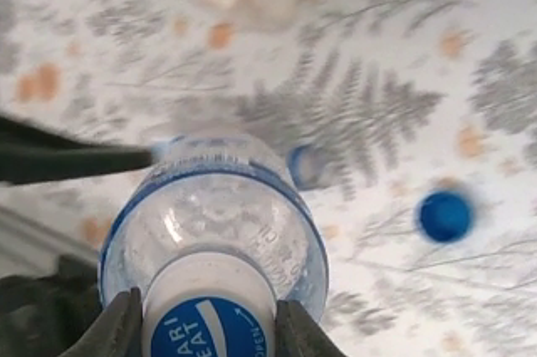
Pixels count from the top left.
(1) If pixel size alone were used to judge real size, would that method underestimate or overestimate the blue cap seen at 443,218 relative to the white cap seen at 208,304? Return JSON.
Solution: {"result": "underestimate"}
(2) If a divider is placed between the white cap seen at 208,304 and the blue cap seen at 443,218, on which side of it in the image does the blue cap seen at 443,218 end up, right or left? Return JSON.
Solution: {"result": "right"}
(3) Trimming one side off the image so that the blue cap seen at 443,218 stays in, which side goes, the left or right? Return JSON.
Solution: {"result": "left"}
